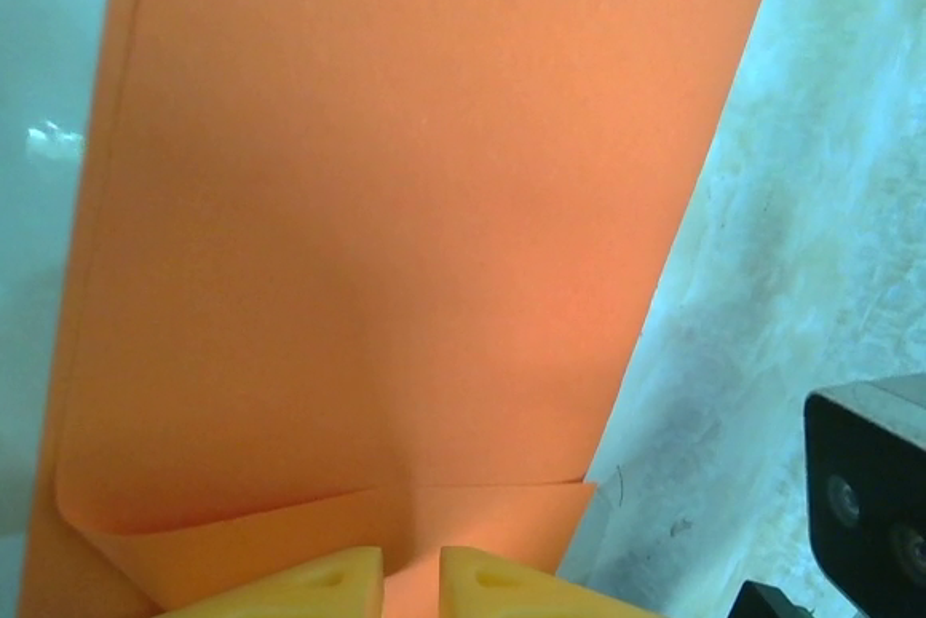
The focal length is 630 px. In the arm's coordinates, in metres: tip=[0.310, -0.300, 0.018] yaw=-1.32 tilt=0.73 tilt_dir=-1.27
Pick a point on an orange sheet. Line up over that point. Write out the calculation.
Orange sheet: pixel (388, 187)
Going straight down, the gripper lands at: (394, 562)
Error right in the image ~ 0.000 m
Error up in the image ~ 0.056 m
Image right, in the arm's axes = (cos(yaw), sin(yaw)) = (cos(-1.32), sin(-1.32)) = (0.248, -0.969)
Image up, in the arm's axes = (-sin(yaw), cos(yaw)) = (0.969, 0.248)
Move = error right * image right + error up * image up = 0.000 * (0.248, -0.969) + 0.056 * (0.969, 0.248) = (0.054, 0.014) m
Target = tip + move = (0.310, -0.300) + (0.054, 0.014) = (0.364, -0.286) m
Distance to move = sqrt(0.054**2 + 0.014**2) = 0.056 m
Already lined up (within 0.02 m)? 0.056 >= 0.02, so no
